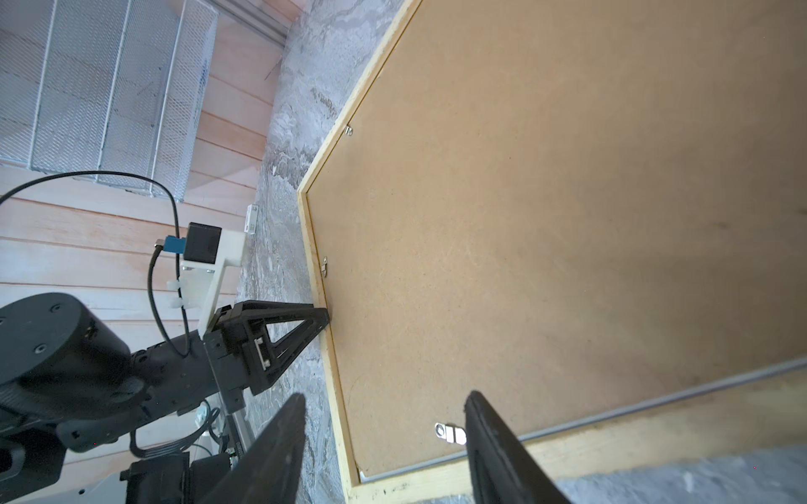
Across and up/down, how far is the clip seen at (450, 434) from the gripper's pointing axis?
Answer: 4.3 centimetres right; 8.9 centimetres down.
